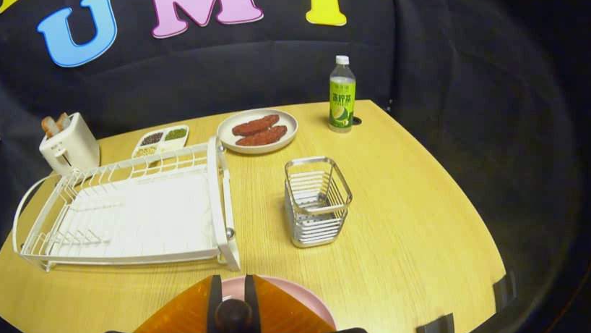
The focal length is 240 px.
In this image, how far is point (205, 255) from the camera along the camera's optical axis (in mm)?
254

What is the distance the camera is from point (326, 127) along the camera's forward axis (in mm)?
593

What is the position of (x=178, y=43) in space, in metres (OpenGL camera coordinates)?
(-0.314, 0.432, -0.553)

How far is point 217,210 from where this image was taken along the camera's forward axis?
244 millimetres

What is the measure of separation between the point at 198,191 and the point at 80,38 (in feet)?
2.325

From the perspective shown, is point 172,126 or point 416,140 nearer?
point 416,140

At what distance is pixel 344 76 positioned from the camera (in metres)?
0.486

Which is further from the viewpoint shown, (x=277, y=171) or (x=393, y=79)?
(x=393, y=79)

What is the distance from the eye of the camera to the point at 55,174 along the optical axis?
46.5 cm

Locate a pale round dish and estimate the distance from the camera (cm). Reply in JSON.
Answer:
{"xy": [230, 138], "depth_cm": 54.5}

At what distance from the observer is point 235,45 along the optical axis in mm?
615

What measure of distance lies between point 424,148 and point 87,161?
34.17 inches

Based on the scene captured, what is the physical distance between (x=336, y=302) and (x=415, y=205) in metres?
0.239

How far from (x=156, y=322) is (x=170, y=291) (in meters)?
0.243

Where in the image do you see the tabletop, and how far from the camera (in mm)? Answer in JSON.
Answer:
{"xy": [417, 230], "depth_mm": 344}

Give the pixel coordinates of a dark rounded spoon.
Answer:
[235,327]

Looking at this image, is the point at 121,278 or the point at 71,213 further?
the point at 71,213

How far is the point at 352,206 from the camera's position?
1.270 feet

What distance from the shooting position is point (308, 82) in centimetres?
76.9

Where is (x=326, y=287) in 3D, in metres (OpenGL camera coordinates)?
(0.051, -0.176, -0.272)
